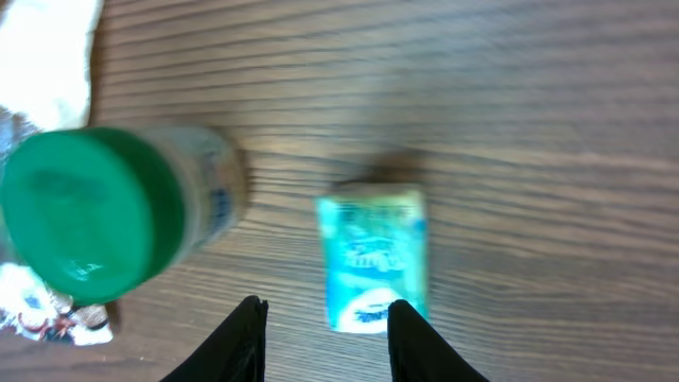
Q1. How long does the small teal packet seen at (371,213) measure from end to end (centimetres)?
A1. Around 7.2 cm long.

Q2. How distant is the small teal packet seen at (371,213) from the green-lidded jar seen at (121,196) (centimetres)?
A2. Just about 9.8 cm.

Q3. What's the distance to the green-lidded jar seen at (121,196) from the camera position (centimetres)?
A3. About 11.7 cm.

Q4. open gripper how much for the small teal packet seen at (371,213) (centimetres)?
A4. It measures about 4.7 cm.

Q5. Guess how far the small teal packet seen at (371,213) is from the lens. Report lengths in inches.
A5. The depth is 6.1 in.

